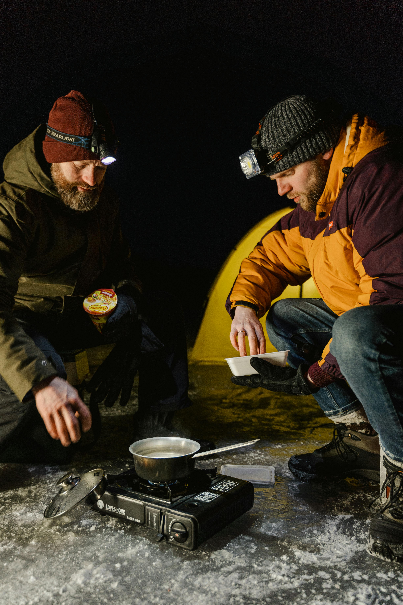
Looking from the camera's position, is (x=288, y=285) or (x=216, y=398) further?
(x=288, y=285)

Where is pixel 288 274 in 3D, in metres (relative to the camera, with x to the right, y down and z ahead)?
(0.40, -0.13, 2.02)

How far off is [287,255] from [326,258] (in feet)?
1.18

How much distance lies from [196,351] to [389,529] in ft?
8.57

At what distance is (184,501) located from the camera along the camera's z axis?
4.12 ft

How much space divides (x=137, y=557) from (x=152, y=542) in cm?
8

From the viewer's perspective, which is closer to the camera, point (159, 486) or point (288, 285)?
point (159, 486)

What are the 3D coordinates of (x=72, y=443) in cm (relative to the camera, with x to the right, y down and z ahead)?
(-55, 60, 186)

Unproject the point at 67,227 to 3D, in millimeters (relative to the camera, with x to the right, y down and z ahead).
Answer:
(-592, -333, 1943)

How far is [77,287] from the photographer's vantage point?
2029 millimetres

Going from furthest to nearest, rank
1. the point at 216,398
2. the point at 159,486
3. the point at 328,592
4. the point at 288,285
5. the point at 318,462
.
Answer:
the point at 288,285 > the point at 216,398 > the point at 318,462 > the point at 159,486 > the point at 328,592

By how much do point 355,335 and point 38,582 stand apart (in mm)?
1047

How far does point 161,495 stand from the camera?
129 centimetres

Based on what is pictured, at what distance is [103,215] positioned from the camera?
2.17 meters

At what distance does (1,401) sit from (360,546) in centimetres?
127

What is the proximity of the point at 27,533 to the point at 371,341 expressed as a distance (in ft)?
3.79

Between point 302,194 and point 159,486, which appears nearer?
point 159,486

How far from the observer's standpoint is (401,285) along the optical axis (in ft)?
4.15

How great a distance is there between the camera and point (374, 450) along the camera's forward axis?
164cm

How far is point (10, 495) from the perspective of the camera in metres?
1.55

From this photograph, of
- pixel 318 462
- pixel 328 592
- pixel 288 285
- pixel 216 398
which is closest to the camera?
pixel 328 592

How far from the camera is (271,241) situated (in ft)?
6.61

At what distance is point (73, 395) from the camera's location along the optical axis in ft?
4.38
